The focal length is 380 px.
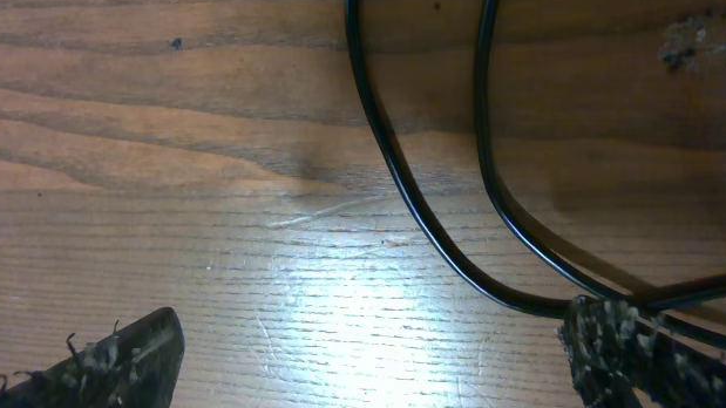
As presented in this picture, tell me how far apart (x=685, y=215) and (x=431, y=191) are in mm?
80

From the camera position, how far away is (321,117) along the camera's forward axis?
0.438ft

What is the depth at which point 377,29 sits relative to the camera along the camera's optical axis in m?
0.124

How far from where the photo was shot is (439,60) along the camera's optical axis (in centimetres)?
12.3

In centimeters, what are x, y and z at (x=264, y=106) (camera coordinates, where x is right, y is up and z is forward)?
(-3.5, 3.5, 13.6)

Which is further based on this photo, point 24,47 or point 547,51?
point 24,47

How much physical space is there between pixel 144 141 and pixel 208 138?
0.090ft

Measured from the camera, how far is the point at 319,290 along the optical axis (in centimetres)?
14.9

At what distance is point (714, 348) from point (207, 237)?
0.610 ft

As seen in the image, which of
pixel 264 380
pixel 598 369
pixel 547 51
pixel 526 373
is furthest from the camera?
pixel 264 380

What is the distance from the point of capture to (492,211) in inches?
5.14

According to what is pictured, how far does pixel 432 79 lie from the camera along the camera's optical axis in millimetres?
124

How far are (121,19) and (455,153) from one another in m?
0.130

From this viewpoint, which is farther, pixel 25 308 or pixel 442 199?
pixel 25 308

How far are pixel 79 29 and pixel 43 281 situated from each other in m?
0.114

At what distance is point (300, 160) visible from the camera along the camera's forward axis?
13.8 centimetres

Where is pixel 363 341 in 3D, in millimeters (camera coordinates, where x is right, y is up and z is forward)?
(0, -55, 151)

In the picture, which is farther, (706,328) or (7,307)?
(7,307)

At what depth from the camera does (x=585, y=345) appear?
85 mm

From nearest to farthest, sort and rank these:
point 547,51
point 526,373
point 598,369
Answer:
point 598,369 < point 547,51 < point 526,373

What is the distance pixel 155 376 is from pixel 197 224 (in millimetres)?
77

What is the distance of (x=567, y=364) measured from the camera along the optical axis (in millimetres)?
138

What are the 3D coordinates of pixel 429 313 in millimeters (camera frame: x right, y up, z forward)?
(25, -41, 143)
